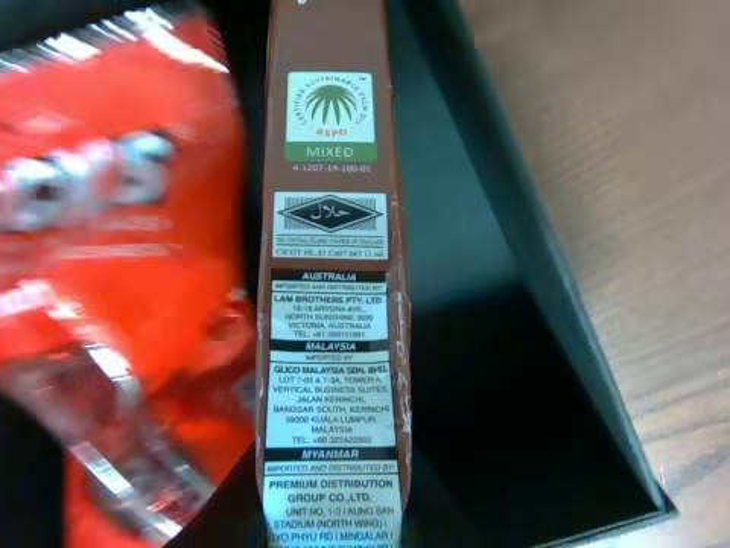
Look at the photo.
d_depth(point [15, 224], the brown box located at [327, 289]) ... 4 cm
d_depth(point [405, 76], point [201, 105]) ... 5 cm
d_depth(point [729, 227], the red bag located at [40, 261]) ... 7 cm
point [583, 160] depth ... 18 cm
